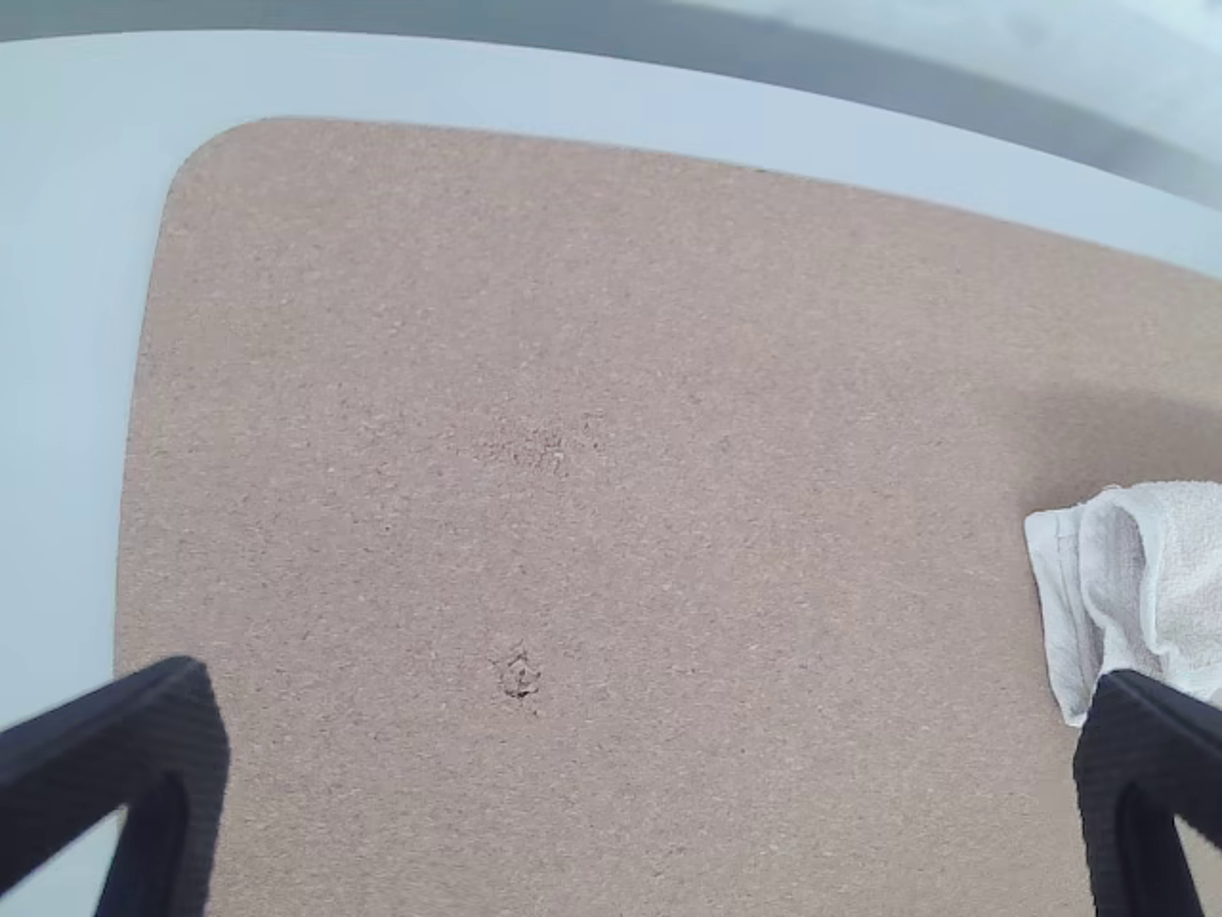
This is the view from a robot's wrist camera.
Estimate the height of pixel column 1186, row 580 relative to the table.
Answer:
4.4 cm
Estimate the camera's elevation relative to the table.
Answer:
29.3 cm
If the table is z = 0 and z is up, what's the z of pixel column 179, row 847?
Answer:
19.4 cm
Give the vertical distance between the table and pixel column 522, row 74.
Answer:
0.0 cm
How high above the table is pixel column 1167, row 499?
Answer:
5.0 cm
